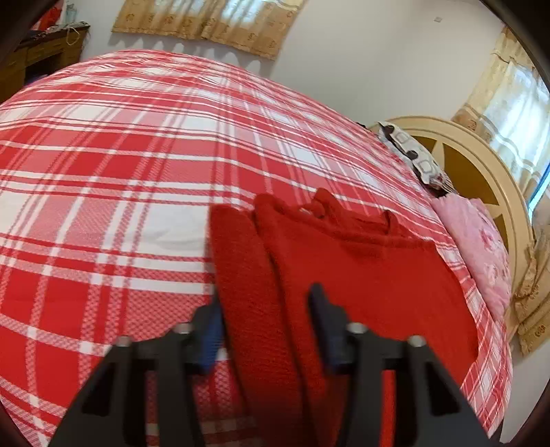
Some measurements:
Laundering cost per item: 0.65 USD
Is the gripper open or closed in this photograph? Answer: It is open.
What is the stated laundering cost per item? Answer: 0.65 USD
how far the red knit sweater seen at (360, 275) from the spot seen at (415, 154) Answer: About 111.8 centimetres.
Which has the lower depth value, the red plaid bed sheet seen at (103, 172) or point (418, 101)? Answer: The red plaid bed sheet seen at (103, 172).
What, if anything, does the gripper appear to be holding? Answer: The gripper does not appear to be holding anything.
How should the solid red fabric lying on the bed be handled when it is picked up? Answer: It should be pinched gently at a raised fold and lifted slowly to avoid snagging or stretching it.
